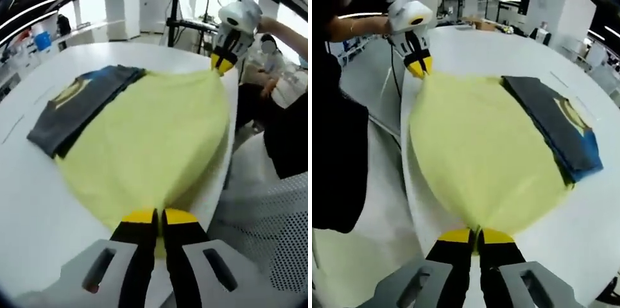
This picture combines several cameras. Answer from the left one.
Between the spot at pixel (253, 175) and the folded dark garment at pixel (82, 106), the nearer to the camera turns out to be the spot at pixel (253, 175).
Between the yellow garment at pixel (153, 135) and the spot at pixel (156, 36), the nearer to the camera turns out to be the yellow garment at pixel (153, 135).
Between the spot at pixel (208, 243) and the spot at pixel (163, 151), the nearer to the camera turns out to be the spot at pixel (208, 243).
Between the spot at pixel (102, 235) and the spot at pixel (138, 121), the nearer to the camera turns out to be the spot at pixel (102, 235).
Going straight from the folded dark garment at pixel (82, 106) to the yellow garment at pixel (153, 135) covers 18.4 centimeters.
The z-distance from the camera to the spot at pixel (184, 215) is 9.9 centimeters.
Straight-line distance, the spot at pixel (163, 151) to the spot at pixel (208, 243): 13.9 centimeters.
